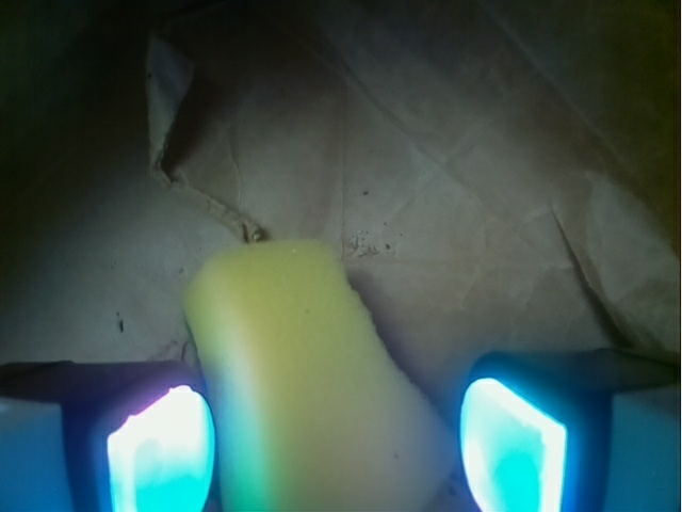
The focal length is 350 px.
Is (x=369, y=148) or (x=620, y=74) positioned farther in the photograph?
(x=369, y=148)

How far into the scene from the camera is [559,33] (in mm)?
65

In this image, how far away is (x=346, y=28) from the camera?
3.40 inches

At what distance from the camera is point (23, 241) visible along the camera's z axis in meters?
0.088

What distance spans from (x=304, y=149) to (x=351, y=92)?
19mm

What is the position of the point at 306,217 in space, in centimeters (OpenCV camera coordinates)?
(-0.4, -1.1, 8.8)

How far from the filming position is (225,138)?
86 millimetres

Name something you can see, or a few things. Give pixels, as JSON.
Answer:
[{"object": "green sponge", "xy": [304, 383]}]

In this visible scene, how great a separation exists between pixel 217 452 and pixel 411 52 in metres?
0.107

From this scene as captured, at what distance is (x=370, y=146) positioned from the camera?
9.1cm

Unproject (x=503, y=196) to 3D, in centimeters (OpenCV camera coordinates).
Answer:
(4.6, -1.6, 8.8)

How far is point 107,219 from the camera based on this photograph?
0.292 ft

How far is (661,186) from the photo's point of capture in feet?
0.216

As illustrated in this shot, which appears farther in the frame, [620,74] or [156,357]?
[156,357]

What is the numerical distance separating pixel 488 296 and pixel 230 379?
0.065m

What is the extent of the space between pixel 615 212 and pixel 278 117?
0.082 meters

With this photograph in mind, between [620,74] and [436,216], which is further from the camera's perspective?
[436,216]

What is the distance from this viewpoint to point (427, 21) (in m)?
0.080
